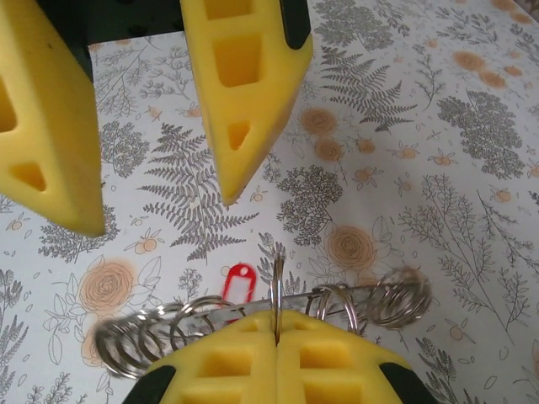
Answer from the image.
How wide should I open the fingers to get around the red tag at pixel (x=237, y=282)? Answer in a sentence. A gripper closing on the red tag at pixel (x=237, y=282) needs an opening of about 2.4 centimetres.
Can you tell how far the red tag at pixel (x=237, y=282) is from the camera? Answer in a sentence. The z-distance from the camera to the red tag at pixel (x=237, y=282) is 25.5 centimetres.
